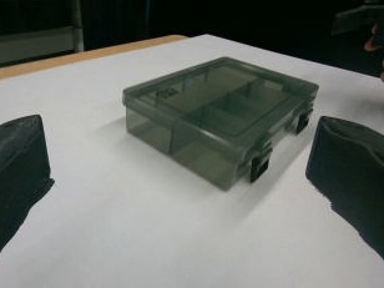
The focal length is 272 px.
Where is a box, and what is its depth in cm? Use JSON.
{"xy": [217, 114], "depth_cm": 25.1}
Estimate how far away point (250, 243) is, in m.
0.18
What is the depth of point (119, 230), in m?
0.19
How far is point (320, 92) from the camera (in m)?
0.43
